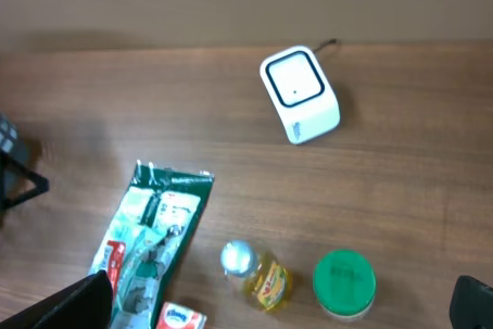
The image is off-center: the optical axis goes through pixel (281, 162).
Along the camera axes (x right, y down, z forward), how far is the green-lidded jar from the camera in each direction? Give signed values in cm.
(6.7, 11.7, 37.4)
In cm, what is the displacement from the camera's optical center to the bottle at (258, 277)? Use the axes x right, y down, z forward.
(-2.2, 11.2, 34.7)
